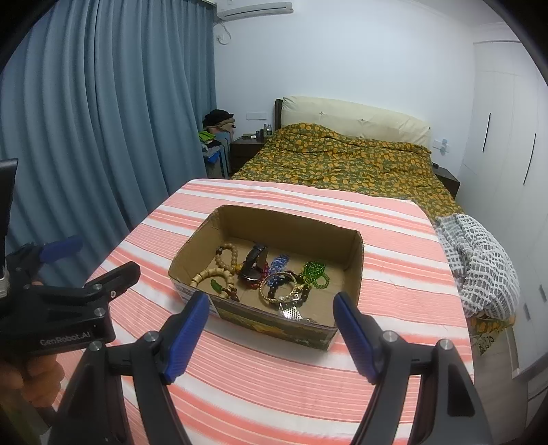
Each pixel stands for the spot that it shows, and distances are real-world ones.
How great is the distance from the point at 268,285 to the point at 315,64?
7.639 feet

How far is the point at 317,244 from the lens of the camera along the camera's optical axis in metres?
0.411

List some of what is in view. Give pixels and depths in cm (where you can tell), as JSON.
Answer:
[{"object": "gold bangle", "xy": [277, 291]}, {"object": "black watch", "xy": [253, 262], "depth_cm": 36.3}, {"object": "open cardboard box", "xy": [356, 260]}, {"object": "grey patterned cloth", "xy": [480, 267]}]

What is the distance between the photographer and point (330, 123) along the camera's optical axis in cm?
185.5

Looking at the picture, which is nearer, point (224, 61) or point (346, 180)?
point (346, 180)

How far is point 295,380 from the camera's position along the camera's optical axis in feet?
0.827

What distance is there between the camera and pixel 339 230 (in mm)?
371

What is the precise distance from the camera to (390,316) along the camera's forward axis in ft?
1.031

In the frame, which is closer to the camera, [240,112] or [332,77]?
[332,77]

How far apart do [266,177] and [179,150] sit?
0.906 m

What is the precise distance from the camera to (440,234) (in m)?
0.757

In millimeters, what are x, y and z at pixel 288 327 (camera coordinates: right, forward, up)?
(25, 266, -124)

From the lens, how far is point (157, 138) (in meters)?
1.425

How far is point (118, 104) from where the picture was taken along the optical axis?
960mm

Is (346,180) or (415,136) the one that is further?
(415,136)

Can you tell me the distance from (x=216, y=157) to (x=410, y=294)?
7.168 feet

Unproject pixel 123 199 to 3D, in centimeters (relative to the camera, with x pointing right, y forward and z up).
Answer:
(-107.1, 125.2, 27.2)

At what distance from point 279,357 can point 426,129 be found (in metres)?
2.500
